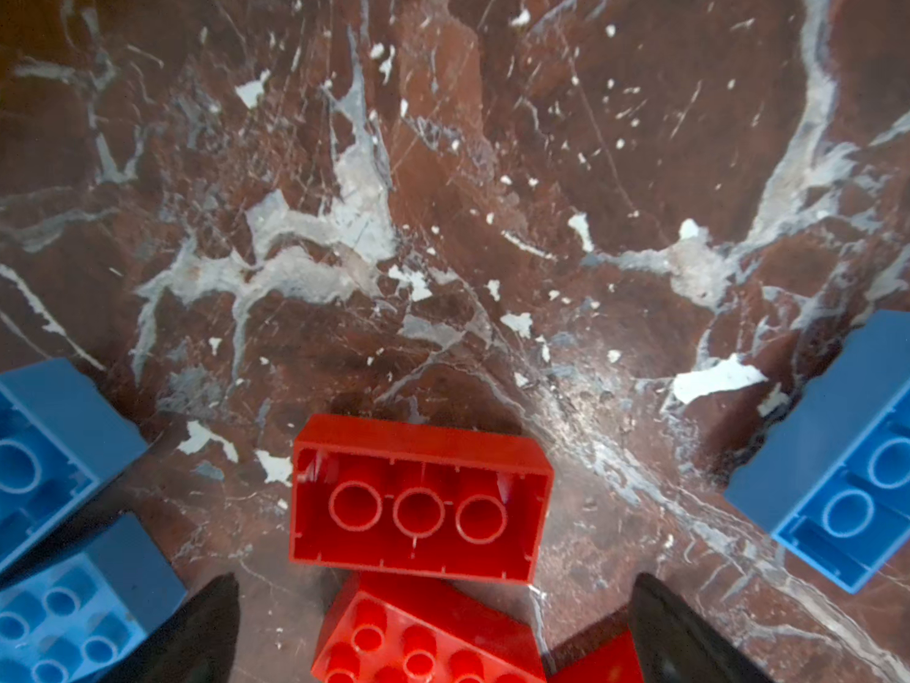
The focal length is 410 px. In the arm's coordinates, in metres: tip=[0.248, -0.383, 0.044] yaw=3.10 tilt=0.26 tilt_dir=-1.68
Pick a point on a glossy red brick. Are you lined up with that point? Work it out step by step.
Glossy red brick: pixel (427, 655)
Going straight down, the gripper lands at: (429, 563)
Offset right in the image ≈ 0.000 m
Offset up in the image ≈ -0.026 m
Image right, in the arm's axes = (cos(yaw), sin(yaw)) = (cos(3.10), sin(3.10)) = (-0.999, 0.042)
Image up, in the arm's axes = (-sin(yaw), cos(yaw)) = (-0.042, -0.999)
Move = offset right × image right + offset up × image up = 0.000 × (-0.999, 0.042) + (-0.026) × (-0.042, -0.999) = (0.001, 0.026) m
New position = tip + move = (0.248, -0.383) + (0.001, 0.026) = (0.249, -0.357) m
Length of the move = √(0.001² + 0.026²) = 0.026 m
Lined up (within 0.02 m)? 0.026 ≥ 0.02, so no
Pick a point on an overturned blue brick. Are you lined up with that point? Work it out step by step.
Overturned blue brick: pixel (890, 451)
Going straight down, the gripper lands at: (429, 563)
Offset right in the image ≈ 0.121 m
Offset up in the image ≈ 0.026 m
Image right, in the arm's axes = (cos(yaw), sin(yaw)) = (cos(3.10), sin(3.10)) = (-0.999, 0.042)
Image up, in the arm's axes = (-sin(yaw), cos(yaw)) = (-0.042, -0.999)
Move = offset right × image right + offset up × image up = 0.121 × (-0.999, 0.042) + 0.026 × (-0.042, -0.999) = (-0.122, -0.021) m
New position = tip + move = (0.248, -0.383) + (-0.122, -0.021) = (0.126, -0.404) m
Length of the move = √((-0.122)² + (-0.021)²) = 0.124 m
Lined up (within 0.02 m)? 0.124 ≥ 0.02, so no
